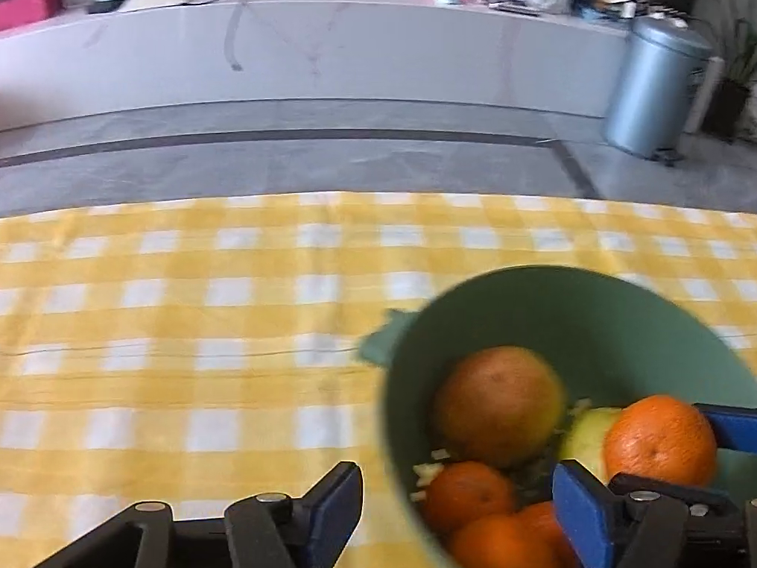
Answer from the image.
If the camera pans right, does the yellow checked cloth near 63,369 leave the frame later or earlier than whatever is at the centre right now?
Answer: earlier
Is the yellow checked cloth near 63,369 more or less of a hazard to an arm working on the right side of the view than to one on the left?
Answer: less
Starting from the centre of the picture, which direction leads away from the grey bin near 667,56, right or left?
Answer: left
Where would you grab the grey bin near 667,56, its right or left side, to pull it in toward the middle of the image?
Answer: left
If the small orange near 659,436 were knocked straight sideways toward the farther of the photo's left and right edges, which edge would it head for, left or right?
Answer: left
